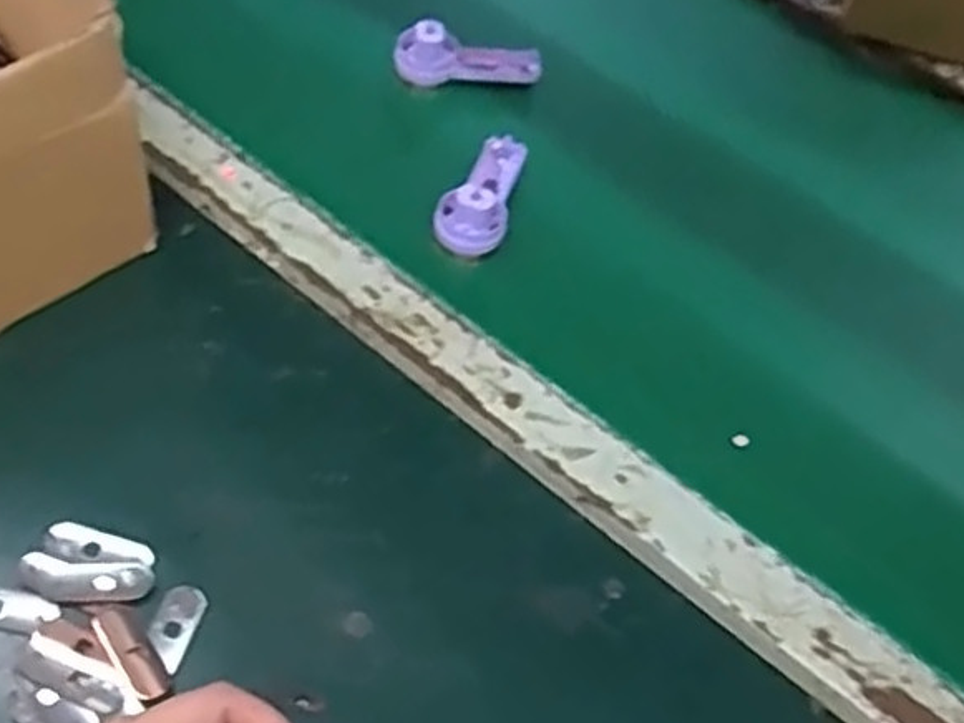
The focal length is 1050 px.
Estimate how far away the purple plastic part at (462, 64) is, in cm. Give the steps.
Edges: (392, 55), (540, 55)
Actual span: about 9.7 cm
Span in the image = 540 - 392 = 148 px
Distance from the camera = focal length * actual span / span in the image = 1050 * 9.7 / 148 = 68.8 cm
